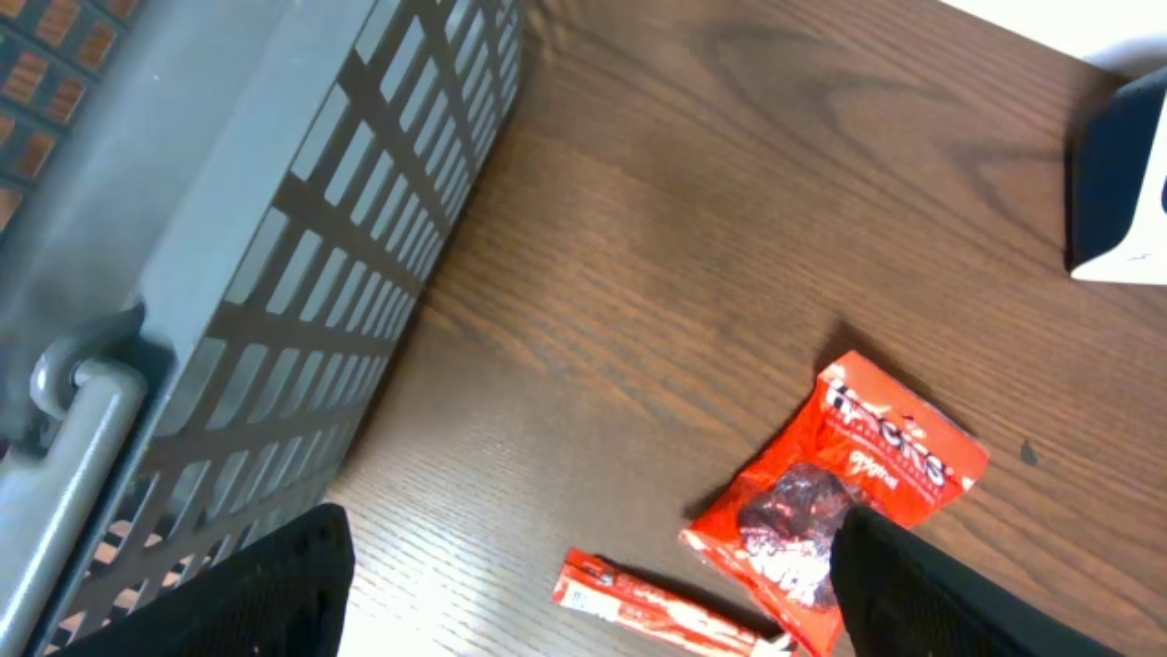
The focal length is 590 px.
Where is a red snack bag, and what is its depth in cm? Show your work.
Location: (868, 449)
Edges: (753, 595), (922, 401)
Span in pixels = √((922 − 753)² + (595 − 401)²) = 257 px
Physical span ≈ 15.4 cm
Distance from the camera = focal length × physical span ÷ span in pixels = 590 × 15.4 ÷ 257 = 35.4 cm
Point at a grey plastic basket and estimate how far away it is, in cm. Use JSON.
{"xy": [245, 201], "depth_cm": 11.9}
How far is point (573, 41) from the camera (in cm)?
40.6
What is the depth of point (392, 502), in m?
0.369
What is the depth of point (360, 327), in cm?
25.4
